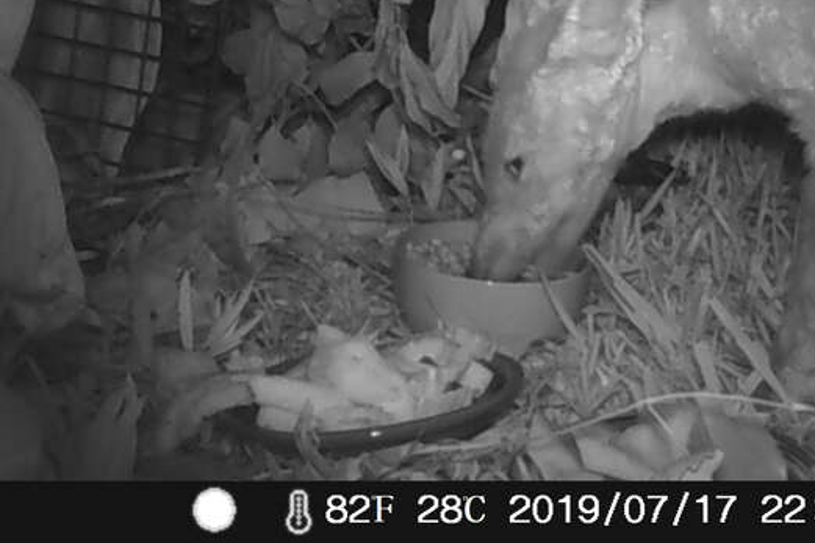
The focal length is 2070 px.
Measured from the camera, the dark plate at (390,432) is 1115 millimetres away.
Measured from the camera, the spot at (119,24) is 1501 millimetres away.
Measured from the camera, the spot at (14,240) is 1176 millimetres away.
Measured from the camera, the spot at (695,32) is 1324 millimetres away.
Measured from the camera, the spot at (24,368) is 1141 millimetres away.
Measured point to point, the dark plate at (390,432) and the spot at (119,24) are 509 millimetres apart.
